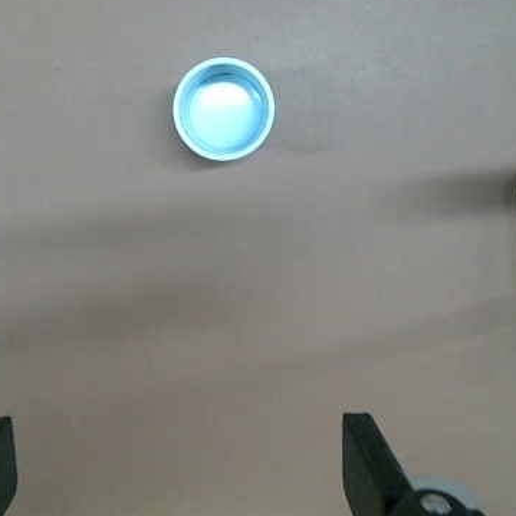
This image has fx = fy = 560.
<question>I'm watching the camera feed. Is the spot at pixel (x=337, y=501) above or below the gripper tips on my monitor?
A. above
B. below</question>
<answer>B.</answer>
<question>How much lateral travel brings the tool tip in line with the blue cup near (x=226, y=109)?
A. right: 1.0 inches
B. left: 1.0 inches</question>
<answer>A.</answer>
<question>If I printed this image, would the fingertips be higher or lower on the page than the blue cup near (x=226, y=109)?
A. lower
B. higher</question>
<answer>A.</answer>
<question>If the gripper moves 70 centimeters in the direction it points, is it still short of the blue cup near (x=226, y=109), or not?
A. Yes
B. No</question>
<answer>B.</answer>
